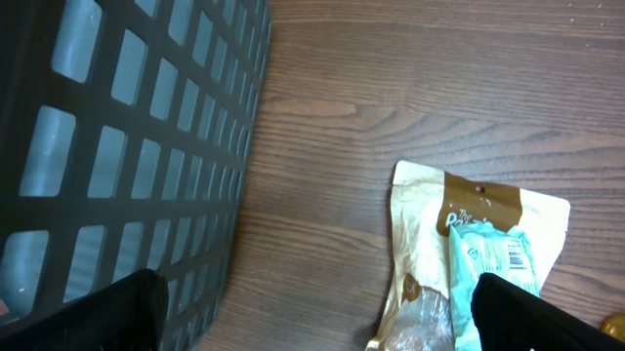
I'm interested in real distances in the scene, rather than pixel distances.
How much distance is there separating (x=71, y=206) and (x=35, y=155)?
0.070ft

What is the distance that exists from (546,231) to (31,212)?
0.343 m

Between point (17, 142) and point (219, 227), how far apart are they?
0.571ft

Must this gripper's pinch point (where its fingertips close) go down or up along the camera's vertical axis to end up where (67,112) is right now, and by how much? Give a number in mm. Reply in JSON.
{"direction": "up", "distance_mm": 53}

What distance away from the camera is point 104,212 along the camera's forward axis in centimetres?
11.7

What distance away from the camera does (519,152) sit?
0.291 meters

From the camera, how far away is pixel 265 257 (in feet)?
1.039

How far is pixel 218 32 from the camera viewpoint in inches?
7.42

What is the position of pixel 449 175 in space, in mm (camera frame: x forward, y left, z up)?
(296, -127, 1)

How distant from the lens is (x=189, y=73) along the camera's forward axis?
163 millimetres

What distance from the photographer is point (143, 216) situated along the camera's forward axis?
141 mm

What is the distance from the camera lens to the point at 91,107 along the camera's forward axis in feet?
0.337

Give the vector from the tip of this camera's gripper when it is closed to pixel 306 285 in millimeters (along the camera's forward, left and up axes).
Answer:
(213, 6, -72)

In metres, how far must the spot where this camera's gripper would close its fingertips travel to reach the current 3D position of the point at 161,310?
0.048

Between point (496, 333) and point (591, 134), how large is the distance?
29.4cm

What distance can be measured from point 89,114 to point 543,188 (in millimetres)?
337

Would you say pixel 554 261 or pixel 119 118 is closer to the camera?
pixel 119 118

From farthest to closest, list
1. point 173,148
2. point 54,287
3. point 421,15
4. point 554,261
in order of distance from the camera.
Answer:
1. point 421,15
2. point 554,261
3. point 173,148
4. point 54,287

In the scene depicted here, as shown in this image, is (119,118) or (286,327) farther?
(286,327)

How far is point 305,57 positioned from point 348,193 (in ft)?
0.490

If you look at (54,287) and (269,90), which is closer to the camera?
(54,287)

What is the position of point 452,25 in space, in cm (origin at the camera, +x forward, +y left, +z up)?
(31.2, -13.8, 14.9)

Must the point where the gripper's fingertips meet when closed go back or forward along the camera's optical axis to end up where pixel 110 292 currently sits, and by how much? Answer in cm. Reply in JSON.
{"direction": "back", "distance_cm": 2.0}

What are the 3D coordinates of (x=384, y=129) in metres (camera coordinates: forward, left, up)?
(0.312, -0.069, 0.046)

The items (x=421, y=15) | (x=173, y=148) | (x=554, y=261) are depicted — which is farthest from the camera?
(x=421, y=15)

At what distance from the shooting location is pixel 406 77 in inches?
12.34

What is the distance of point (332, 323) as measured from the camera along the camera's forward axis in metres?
0.301
